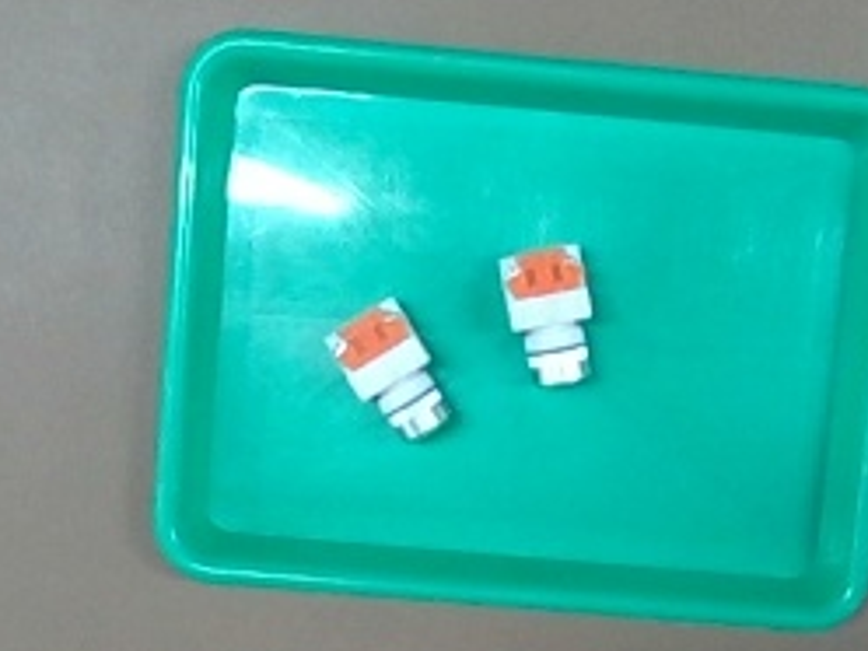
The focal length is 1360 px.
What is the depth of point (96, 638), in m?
0.661
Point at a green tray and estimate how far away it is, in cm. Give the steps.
Location: (694, 484)
Endpoints: (504, 604), (555, 61)
Size in the image = √((555 − 504)² + (604 − 61)²) = 545 px
Real size ≈ 25.3 cm
Depth = focal length × real size ÷ size in the image = 1360 × 25.3 ÷ 545 = 63.1 cm
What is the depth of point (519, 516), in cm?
66.1
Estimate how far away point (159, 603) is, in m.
0.660
